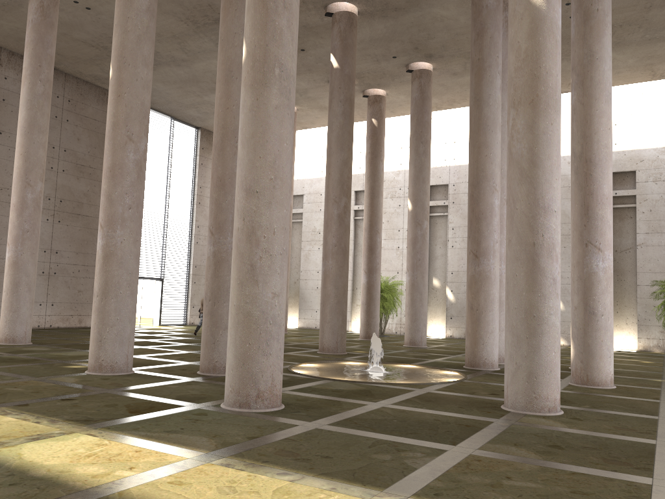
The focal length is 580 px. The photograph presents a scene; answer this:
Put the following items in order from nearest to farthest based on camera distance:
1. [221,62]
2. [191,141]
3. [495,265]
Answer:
[221,62] → [495,265] → [191,141]

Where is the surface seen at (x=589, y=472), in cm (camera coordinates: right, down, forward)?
(241, 209, 539)

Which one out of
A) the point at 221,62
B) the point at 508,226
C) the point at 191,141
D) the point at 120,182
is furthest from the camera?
the point at 191,141

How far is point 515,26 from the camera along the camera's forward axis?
9.00 meters

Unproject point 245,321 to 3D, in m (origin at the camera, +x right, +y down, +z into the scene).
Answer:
(-1.18, 0.97, 7.81)

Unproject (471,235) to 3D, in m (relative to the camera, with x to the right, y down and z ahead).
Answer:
(3.49, -0.35, 14.42)

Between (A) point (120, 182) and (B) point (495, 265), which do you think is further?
(B) point (495, 265)

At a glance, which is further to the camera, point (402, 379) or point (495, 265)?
point (495, 265)

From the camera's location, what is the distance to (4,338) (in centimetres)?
1571

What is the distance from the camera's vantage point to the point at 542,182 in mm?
8566

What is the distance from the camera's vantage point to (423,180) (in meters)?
21.2

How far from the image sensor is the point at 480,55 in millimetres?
14710

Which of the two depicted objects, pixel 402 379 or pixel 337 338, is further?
pixel 337 338

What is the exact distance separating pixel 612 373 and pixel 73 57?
21363mm

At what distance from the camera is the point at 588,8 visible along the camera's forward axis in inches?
479

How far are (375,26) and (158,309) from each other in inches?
667

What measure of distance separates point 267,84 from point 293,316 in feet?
80.1

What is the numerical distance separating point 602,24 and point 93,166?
2055 cm

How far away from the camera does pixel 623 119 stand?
79.3 ft

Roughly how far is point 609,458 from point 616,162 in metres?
21.1

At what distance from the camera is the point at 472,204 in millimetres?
14489

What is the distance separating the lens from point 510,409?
334 inches

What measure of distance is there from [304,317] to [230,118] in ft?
67.5
